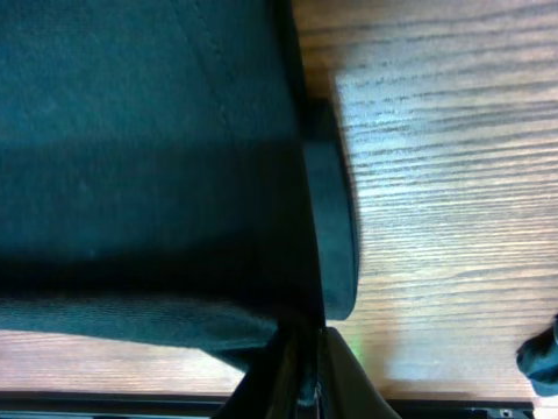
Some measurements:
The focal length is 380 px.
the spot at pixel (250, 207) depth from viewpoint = 15.8 cm
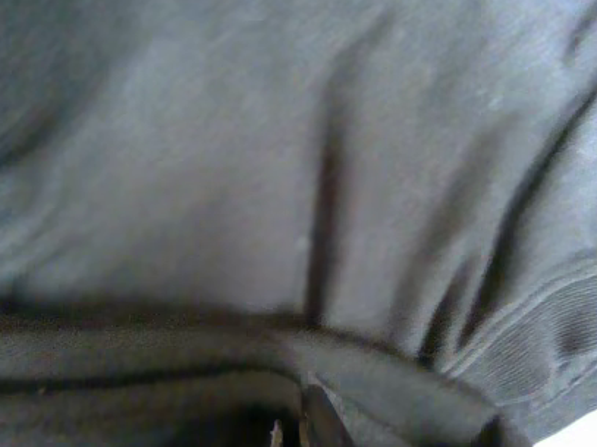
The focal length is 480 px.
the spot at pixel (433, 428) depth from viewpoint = 12.3 cm
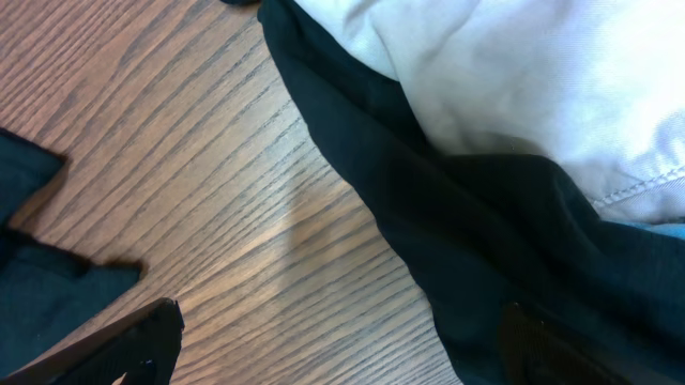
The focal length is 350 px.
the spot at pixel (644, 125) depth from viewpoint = 10.1 cm
